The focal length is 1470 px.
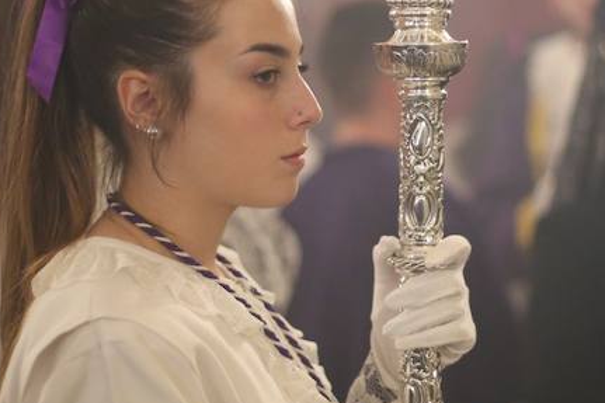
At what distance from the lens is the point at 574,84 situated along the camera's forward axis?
15.0 feet

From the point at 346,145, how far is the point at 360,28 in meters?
0.36

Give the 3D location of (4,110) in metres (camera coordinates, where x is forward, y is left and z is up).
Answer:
(1.88, 0.37, 0.11)

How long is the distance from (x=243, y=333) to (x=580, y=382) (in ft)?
3.69

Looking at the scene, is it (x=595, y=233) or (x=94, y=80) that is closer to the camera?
(x=94, y=80)

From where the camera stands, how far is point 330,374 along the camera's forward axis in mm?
2808

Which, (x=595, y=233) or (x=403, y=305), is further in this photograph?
(x=595, y=233)

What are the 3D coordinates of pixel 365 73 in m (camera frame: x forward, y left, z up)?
(3.61, -0.16, 0.31)

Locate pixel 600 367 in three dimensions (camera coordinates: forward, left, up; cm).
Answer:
(269, -55, -31)

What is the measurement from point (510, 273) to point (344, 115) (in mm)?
1248

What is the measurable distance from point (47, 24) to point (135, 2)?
11 centimetres

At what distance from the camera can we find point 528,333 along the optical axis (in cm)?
290

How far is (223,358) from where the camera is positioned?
1702mm

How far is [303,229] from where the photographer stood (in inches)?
129

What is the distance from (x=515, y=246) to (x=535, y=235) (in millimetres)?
1689

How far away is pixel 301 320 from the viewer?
3.00 m

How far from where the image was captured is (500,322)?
3368 millimetres

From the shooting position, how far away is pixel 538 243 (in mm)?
2922

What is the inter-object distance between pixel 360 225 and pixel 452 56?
63.9 inches

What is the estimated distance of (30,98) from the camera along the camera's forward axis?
71.3 inches

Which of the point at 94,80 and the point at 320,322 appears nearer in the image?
the point at 94,80
